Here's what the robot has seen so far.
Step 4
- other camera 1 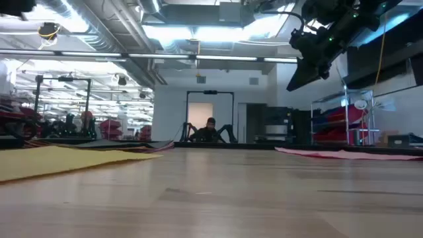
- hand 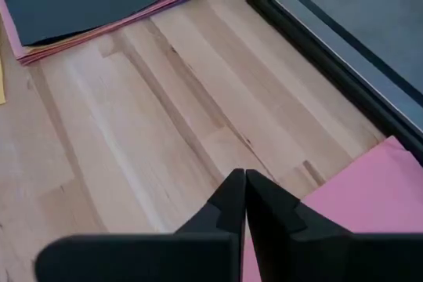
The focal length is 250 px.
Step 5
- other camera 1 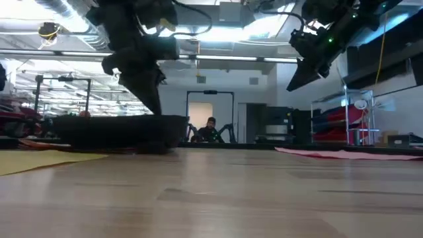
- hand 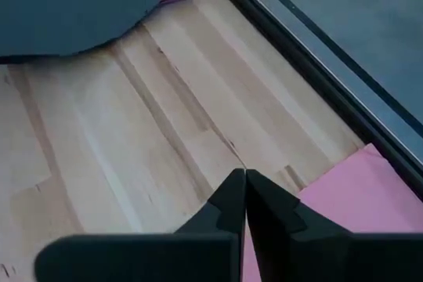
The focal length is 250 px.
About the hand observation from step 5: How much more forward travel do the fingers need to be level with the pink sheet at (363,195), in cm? 14.0cm forward.
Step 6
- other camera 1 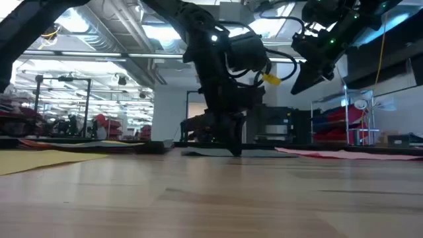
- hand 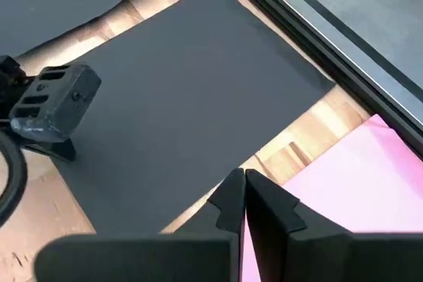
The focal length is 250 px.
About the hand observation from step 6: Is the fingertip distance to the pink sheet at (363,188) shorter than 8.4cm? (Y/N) N.
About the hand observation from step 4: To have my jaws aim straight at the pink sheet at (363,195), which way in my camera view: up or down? Down, as the camera sees it.
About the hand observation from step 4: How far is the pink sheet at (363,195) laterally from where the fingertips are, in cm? About 13.8cm to the right, I think.
